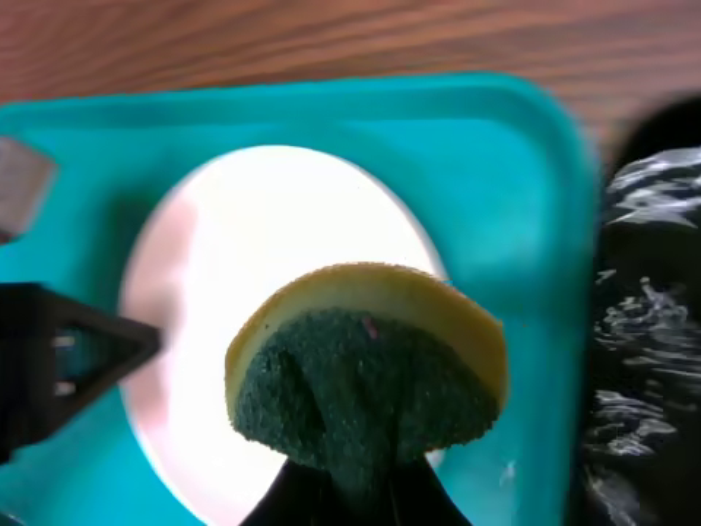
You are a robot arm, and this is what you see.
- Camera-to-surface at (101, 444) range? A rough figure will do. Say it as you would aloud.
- Two hundred ninety-four millimetres.
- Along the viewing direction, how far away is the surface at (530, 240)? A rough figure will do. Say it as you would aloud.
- One hundred ninety-one millimetres.
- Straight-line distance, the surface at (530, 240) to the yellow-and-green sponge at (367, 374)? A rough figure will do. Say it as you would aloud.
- One hundred thirty-eight millimetres.
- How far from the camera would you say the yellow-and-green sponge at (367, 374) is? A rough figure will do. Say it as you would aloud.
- Seventy-five millimetres.
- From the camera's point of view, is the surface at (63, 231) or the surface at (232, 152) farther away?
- The surface at (63, 231).
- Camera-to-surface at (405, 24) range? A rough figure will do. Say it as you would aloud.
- Two hundred twenty-one millimetres.
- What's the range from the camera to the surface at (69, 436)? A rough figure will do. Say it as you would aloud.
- Three hundred seven millimetres.
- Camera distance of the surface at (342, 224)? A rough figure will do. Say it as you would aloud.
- Two hundred twenty-seven millimetres.
